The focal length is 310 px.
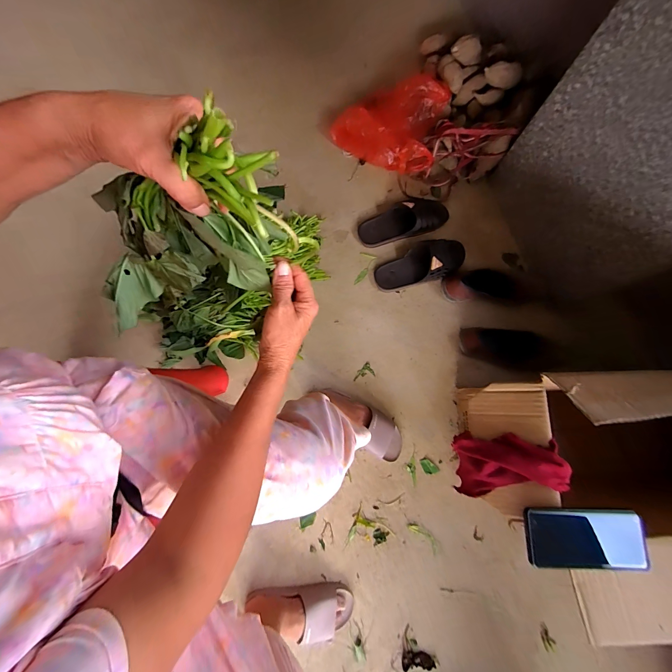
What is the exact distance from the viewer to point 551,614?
2.418 feet

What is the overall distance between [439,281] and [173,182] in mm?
761

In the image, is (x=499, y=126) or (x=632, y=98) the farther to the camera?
(x=499, y=126)

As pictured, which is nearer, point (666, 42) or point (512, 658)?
point (666, 42)

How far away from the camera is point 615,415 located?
39.9 centimetres

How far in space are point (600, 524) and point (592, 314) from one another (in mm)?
603

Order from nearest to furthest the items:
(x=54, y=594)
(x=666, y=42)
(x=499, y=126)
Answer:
(x=54, y=594)
(x=666, y=42)
(x=499, y=126)

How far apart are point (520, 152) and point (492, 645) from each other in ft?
3.83

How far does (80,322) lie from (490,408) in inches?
38.53

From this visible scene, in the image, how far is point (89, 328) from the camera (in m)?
0.81

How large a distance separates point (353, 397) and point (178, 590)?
590 mm

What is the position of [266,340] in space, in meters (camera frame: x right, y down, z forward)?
(-0.075, 0.005, 0.335)

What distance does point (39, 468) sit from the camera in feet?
0.73

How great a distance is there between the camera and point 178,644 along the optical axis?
0.22m

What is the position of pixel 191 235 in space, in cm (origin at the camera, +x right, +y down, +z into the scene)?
(-15.8, -11.1, 34.0)

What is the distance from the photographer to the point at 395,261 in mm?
866

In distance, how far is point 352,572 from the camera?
0.72 metres

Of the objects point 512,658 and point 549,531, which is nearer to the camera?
point 549,531

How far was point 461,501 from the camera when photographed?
752mm

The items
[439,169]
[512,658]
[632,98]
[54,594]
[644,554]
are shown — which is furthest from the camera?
[439,169]

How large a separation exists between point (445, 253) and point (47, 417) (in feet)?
2.80

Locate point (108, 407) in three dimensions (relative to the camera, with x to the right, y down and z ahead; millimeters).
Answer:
(-253, 79, 343)

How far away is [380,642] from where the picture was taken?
2.278ft
